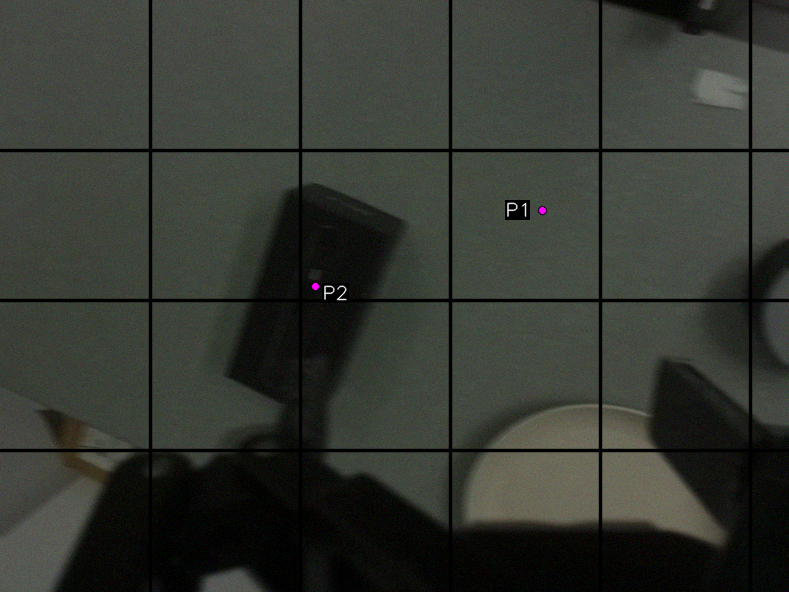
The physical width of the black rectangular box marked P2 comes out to 0.11 m.
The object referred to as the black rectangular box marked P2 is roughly 0.21 m long.
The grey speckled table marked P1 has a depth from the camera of 0.57 m.
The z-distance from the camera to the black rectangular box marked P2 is 0.57 m.
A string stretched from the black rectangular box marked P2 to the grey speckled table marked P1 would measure 0.22 m.
